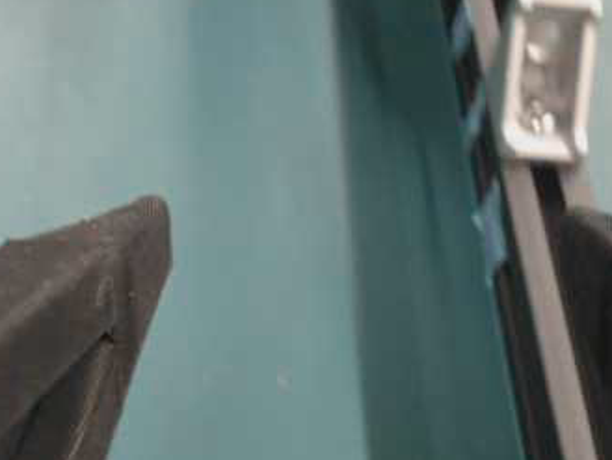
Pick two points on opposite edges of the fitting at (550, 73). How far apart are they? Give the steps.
Real span: about 2.2 cm
Opposite edges: (494, 67), (592, 78)
Span in the image = sqrt((592 - 494)^2 + (78 - 67)^2) = 99 px
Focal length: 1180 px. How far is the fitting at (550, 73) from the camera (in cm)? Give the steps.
Distance from the camera = focal length * real span / span in the image = 1180 * 2.2 / 99 = 26.2 cm
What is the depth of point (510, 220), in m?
0.25
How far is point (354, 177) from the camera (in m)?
0.30
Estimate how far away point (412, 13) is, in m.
0.34
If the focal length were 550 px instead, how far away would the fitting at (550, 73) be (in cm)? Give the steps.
Distance from the camera = focal length * real span / span in the image = 550 * 2.2 / 99 = 12.2 cm
